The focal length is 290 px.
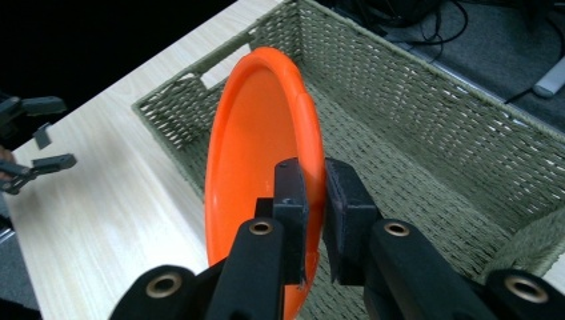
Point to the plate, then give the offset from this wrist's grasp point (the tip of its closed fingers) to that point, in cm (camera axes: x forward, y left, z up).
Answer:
(257, 175), offset (9.6, 2.6, -0.5)

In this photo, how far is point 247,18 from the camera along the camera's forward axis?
22.26 inches

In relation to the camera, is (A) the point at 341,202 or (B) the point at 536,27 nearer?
(A) the point at 341,202

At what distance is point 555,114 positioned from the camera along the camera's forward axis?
1.175 meters

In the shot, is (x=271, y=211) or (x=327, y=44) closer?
(x=271, y=211)

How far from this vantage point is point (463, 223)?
1.077 ft

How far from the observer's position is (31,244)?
41.3cm

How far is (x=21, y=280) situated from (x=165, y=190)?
116.8cm

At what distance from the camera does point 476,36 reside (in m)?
1.431

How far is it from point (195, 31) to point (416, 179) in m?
0.492

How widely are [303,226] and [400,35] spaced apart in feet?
5.529

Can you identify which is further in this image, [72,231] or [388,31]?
[388,31]

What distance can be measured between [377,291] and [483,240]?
1.062ft

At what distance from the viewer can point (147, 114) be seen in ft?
1.164

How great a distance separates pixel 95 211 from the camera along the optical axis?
421 millimetres

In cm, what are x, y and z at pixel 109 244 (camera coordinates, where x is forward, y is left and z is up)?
(39.3, 23.5, -11.6)

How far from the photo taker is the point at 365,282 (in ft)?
0.244

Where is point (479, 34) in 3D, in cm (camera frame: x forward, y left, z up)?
(143.8, -98.6, 63.0)
